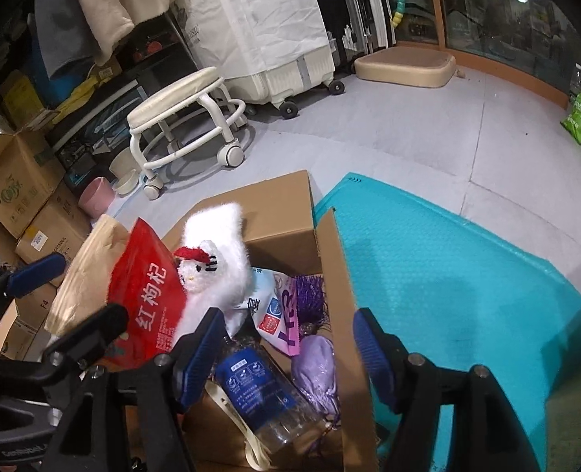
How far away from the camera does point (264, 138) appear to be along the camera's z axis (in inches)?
23.16

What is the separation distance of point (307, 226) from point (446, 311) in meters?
0.189

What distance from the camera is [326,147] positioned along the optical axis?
48.7 centimetres

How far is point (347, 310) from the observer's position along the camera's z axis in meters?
0.159

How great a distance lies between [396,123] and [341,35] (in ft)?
1.682

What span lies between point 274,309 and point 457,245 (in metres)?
0.244

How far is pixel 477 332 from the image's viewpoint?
0.191 metres

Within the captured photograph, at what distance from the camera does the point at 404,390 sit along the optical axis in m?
0.060

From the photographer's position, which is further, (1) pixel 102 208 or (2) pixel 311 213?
(1) pixel 102 208

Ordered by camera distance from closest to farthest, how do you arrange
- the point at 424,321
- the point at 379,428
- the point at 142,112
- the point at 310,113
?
the point at 379,428 → the point at 424,321 → the point at 142,112 → the point at 310,113

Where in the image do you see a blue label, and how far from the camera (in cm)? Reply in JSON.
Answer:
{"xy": [252, 384], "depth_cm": 16.9}

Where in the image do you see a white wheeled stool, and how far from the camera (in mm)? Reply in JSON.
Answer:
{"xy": [176, 96], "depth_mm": 412}

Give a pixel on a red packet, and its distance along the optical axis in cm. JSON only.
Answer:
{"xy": [145, 290], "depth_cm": 17.7}

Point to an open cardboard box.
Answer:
[291,208]

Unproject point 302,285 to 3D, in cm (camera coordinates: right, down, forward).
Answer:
(1.3, 5.6, 26.2)

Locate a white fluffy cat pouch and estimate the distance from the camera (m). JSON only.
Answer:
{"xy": [216, 267], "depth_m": 0.200}

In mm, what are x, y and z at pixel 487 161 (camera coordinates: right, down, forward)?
(395, -149, 336)

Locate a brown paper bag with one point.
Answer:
[83, 274]

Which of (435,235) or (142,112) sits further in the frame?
(142,112)

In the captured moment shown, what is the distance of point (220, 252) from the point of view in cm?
21.1

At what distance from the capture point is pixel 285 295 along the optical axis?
0.236 m

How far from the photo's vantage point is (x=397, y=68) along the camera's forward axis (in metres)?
0.600

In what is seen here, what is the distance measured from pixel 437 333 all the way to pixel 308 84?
703mm
